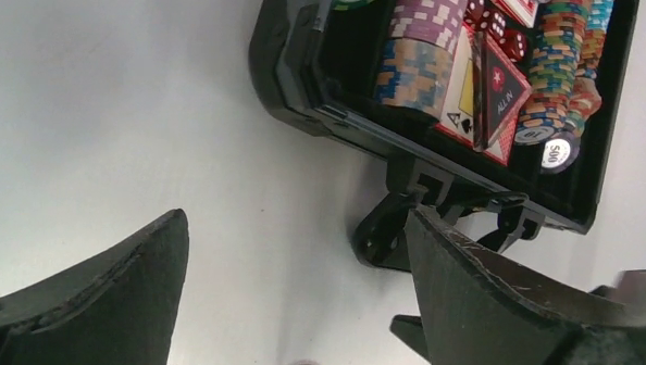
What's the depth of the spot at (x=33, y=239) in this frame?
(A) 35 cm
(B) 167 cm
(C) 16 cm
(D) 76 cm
(C)
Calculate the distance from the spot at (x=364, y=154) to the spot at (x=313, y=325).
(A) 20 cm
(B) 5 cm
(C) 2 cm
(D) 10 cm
(D)
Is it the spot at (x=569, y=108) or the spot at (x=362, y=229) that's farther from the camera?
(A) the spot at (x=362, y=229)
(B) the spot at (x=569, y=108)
(B)
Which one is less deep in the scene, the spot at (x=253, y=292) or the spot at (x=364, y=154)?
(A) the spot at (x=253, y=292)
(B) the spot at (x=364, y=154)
(A)
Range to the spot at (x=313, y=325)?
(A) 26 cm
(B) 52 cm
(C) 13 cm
(A)
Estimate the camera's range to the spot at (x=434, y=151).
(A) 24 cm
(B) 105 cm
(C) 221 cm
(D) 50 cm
(A)
